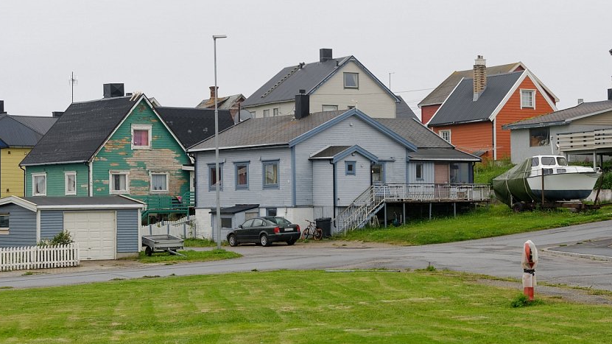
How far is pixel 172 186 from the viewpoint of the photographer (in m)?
61.8

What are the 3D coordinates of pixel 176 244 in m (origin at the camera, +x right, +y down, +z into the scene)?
(-5.65, 3.18, 41.86)

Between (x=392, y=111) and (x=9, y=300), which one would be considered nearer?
(x=9, y=300)

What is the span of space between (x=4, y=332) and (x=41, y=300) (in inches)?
228

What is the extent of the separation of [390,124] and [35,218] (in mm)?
31604

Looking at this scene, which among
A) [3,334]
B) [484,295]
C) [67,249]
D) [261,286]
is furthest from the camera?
[67,249]

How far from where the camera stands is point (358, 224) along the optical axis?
2024 inches

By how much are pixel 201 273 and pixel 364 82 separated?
49.1 m

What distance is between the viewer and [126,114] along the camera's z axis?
196 feet

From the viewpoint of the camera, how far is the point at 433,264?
30253mm

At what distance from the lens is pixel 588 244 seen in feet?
117

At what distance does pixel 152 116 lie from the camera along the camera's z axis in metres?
61.2

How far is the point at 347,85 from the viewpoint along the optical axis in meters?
77.3

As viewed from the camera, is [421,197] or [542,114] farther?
[542,114]

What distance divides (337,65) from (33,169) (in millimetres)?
26445

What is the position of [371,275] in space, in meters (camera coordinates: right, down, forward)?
(1.77, 2.81, 25.80)

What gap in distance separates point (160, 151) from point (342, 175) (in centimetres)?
1454

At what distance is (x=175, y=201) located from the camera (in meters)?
61.6

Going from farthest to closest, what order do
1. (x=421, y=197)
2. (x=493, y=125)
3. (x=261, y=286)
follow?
(x=493, y=125) > (x=421, y=197) > (x=261, y=286)

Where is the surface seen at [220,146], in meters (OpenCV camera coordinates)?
(-5.04, -1.52, 56.64)

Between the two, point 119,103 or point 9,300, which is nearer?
point 9,300

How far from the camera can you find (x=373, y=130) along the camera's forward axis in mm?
55065

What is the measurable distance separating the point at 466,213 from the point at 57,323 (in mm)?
39553
